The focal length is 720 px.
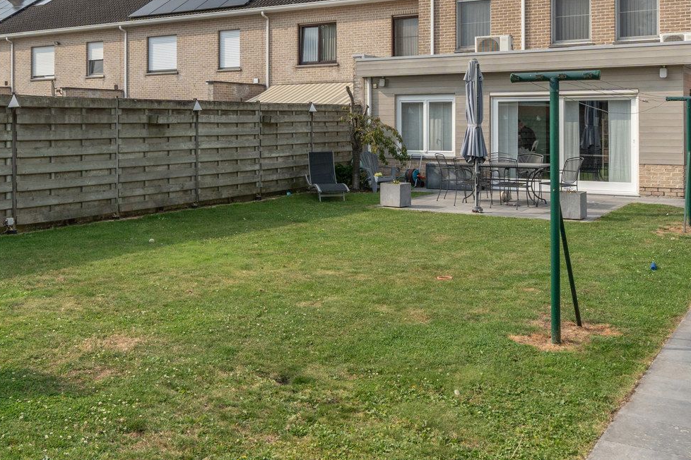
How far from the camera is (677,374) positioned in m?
6.27

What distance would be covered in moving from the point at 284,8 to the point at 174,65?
598 centimetres

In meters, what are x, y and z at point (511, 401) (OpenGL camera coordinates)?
(1.11, -1.16, -5.43)

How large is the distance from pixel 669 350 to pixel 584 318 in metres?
1.02

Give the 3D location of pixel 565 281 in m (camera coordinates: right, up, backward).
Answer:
(2.60, -0.57, -9.34)

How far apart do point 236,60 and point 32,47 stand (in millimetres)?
12033

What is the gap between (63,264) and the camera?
9680 millimetres

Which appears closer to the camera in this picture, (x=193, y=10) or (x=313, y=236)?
(x=313, y=236)

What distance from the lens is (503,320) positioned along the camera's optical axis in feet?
24.7

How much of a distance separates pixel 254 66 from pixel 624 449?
24746 millimetres

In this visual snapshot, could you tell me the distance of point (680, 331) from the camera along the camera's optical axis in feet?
24.8

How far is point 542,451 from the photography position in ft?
15.3

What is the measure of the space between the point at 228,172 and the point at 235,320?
1021 centimetres

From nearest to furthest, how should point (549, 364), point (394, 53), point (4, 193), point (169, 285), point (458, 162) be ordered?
point (549, 364)
point (169, 285)
point (4, 193)
point (458, 162)
point (394, 53)

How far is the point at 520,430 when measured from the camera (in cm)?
496

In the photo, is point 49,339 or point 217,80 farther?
point 217,80

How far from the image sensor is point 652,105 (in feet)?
61.1

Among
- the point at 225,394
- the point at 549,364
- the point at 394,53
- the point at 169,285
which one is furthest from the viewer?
the point at 394,53

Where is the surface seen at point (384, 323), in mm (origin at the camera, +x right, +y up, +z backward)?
(329, -871, -7301)

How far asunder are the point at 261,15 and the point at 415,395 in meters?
24.1

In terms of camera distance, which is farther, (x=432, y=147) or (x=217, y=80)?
(x=217, y=80)

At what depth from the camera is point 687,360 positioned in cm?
665

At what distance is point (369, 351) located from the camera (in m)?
6.40
